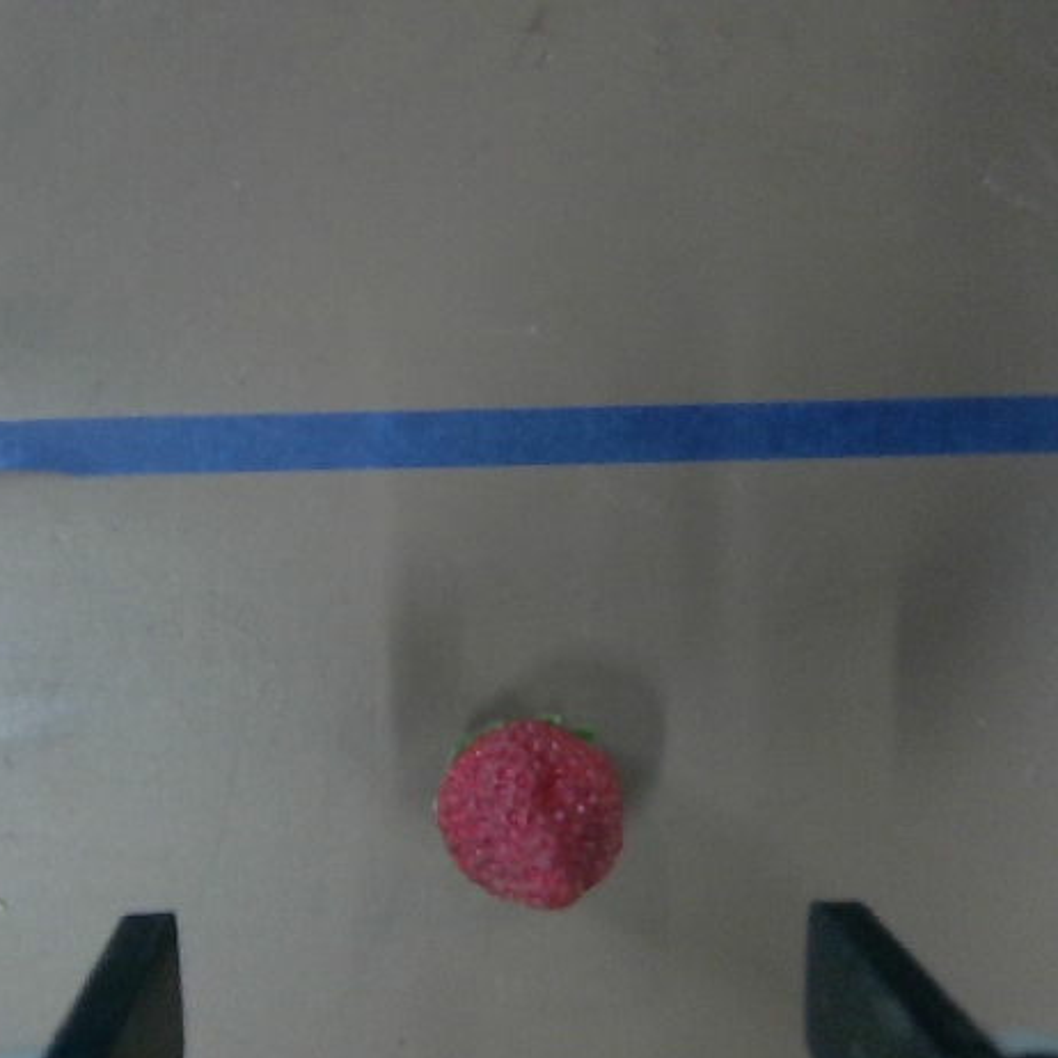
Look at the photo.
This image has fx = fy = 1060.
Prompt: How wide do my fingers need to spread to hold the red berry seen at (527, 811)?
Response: 0.030 m

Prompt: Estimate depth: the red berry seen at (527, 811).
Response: 0.169 m

